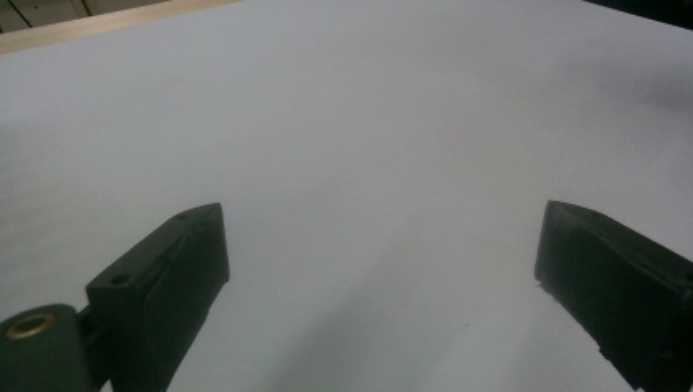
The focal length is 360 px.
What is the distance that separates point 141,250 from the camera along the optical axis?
71 millimetres

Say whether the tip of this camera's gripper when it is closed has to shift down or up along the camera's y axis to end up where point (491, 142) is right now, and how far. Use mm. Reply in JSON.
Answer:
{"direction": "up", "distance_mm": 44}

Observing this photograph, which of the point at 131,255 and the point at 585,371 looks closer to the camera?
the point at 131,255

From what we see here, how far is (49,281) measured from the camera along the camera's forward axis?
15.8cm

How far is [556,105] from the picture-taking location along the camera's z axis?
11.07 inches

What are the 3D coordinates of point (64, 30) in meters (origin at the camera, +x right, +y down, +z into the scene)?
(-0.285, -0.167, 0.355)

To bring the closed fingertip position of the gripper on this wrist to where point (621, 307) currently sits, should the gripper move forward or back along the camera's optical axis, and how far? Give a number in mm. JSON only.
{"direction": "back", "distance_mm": 44}

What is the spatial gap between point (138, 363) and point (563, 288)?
0.306 feet

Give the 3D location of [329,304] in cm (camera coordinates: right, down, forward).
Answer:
(-0.8, 4.8, 15.8)

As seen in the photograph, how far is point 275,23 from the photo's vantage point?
0.349 m

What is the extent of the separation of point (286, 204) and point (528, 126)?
187 millimetres

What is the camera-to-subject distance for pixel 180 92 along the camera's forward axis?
0.860 feet

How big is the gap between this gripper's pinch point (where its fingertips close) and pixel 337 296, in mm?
63

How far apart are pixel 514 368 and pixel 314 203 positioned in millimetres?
122

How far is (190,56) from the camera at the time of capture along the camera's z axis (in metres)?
0.297

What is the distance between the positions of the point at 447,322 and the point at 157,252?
0.414ft

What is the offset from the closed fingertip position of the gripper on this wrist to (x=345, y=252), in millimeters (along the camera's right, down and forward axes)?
(-10, 21, 64)

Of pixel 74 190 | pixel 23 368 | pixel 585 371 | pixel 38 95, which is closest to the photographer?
pixel 23 368

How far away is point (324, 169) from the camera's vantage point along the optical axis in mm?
216

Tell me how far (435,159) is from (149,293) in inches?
7.64

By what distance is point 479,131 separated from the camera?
0.252m

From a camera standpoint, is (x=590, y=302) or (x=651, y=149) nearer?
(x=590, y=302)

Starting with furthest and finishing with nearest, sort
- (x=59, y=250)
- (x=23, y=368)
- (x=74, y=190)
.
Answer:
(x=74, y=190) > (x=59, y=250) > (x=23, y=368)

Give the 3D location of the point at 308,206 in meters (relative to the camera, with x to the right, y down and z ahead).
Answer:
(-0.021, 0.006, 0.196)

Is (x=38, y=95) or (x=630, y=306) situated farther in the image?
(x=38, y=95)

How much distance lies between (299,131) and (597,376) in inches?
7.97

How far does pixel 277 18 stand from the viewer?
0.356 meters
